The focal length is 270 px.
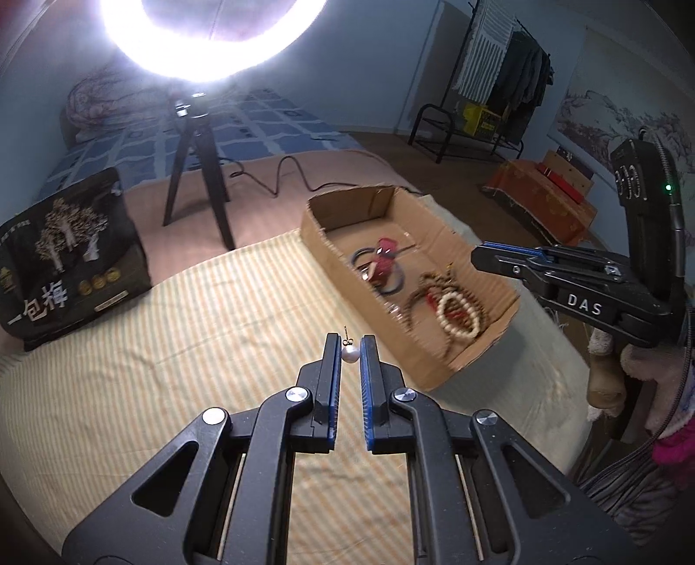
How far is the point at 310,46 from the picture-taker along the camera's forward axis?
1153 millimetres

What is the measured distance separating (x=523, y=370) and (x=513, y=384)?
3.4cm

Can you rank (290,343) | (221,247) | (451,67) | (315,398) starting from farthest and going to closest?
(451,67) → (221,247) → (290,343) → (315,398)

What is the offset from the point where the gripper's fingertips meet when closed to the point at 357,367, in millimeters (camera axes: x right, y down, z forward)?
(9, 57, 121)

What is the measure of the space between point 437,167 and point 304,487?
184.9cm

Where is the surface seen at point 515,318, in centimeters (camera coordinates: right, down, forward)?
(26.0, 6.8, 35.3)

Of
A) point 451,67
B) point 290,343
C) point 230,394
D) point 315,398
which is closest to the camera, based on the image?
point 315,398

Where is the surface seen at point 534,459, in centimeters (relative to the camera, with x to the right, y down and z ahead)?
(4.5, 4.5, 4.1)

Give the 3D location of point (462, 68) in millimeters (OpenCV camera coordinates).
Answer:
(784, -1415, 1306)

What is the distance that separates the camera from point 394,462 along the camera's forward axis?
193 millimetres

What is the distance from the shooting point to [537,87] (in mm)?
1425

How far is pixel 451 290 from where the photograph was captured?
1.122 ft

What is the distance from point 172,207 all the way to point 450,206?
1.278 metres

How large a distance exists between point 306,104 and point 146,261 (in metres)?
1.611

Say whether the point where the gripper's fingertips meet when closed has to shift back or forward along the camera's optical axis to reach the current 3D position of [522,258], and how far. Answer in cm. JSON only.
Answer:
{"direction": "forward", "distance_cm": 1.9}

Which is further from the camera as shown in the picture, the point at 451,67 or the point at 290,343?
the point at 451,67

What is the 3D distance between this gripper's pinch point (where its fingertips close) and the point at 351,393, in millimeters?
128

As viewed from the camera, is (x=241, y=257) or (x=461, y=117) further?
(x=461, y=117)

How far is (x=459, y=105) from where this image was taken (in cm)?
189.1

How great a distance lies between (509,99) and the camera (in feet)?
5.008

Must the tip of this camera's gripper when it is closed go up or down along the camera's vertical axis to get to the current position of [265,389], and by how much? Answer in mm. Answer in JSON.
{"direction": "down", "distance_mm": 68}

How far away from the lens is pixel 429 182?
4.732ft

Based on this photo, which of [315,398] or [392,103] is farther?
[392,103]

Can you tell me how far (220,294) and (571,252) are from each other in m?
0.335

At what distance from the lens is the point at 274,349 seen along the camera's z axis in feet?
0.812

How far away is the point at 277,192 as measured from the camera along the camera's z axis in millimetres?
436

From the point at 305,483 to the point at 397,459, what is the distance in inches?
3.30
